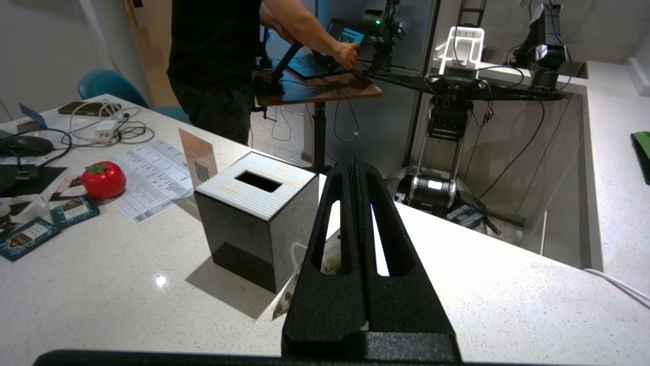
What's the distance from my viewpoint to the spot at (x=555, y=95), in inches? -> 49.3in.
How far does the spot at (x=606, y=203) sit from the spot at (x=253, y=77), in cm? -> 118.7cm.
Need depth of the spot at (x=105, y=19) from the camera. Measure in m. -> 2.056m.
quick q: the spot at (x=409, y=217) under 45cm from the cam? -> No.
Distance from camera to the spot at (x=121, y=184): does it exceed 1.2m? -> No.
